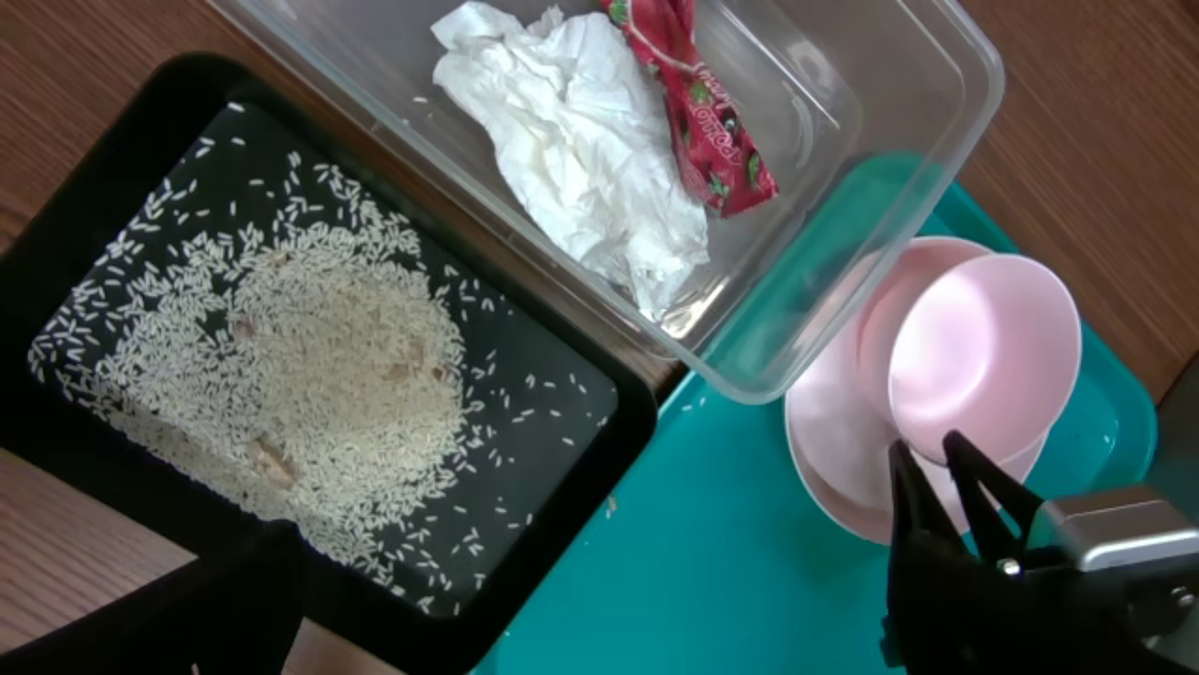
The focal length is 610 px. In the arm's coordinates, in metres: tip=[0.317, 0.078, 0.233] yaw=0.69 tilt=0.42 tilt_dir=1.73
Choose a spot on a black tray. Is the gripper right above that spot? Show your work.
Black tray: at (439, 644)
Spot straight below the gripper: (501, 358)
Gap right in the image ≈ -0.034 m
Gap up in the image ≈ -0.156 m
Image right, in the arm's axes = (cos(yaw), sin(yaw)) = (cos(0.69), sin(0.69)) = (0.771, 0.637)
Image up, in the arm's axes = (-sin(yaw), cos(yaw)) = (-0.637, 0.771)
Move = gap right × image right + gap up × image up = -0.034 × (0.771, 0.637) + (-0.156) × (-0.637, 0.771) = (0.073, -0.142) m
Target = tip + move = (0.317, 0.078) + (0.073, -0.142) = (0.390, -0.064) m
Distance to move = √(0.073² + (-0.142)²) = 0.160 m
Lined up (within 0.02 m)? 0.160 ≥ 0.02, so no
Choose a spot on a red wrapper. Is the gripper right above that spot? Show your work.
Red wrapper: at (722, 167)
Spot straight below the gripper: (501, 358)
Gap right in the image ≈ 0.101 m
Gap up in the image ≈ 0.097 m
Image right, in the arm's axes = (cos(yaw), sin(yaw)) = (cos(0.69), sin(0.69)) = (0.771, 0.637)
Image up, in the arm's axes = (-sin(yaw), cos(yaw)) = (-0.637, 0.771)
Move = gap right × image right + gap up × image up = 0.101 × (0.771, 0.637) + 0.097 × (-0.637, 0.771) = (0.016, 0.139) m
Target = tip + move = (0.317, 0.078) + (0.016, 0.139) = (0.333, 0.217) m
Distance to move = √(0.016² + 0.139²) = 0.140 m
Lined up (within 0.02 m)? 0.140 ≥ 0.02, so no
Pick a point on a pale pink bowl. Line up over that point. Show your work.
Pale pink bowl: at (988, 340)
Spot straight below the gripper: (501, 358)
Gap right in the image ≈ 0.282 m
Gap up in the image ≈ 0.011 m
Image right, in the arm's axes = (cos(yaw), sin(yaw)) = (cos(0.69), sin(0.69)) = (0.771, 0.637)
Image up, in the arm's axes = (-sin(yaw), cos(yaw)) = (-0.637, 0.771)
Move = gap right × image right + gap up × image up = 0.282 × (0.771, 0.637) + 0.011 × (-0.637, 0.771) = (0.210, 0.188) m
Target = tip + move = (0.317, 0.078) + (0.210, 0.188) = (0.527, 0.266) m
Distance to move = √(0.210² + 0.188²) = 0.282 m
Already lined up (within 0.02 m)? 0.282 ≥ 0.02, so no
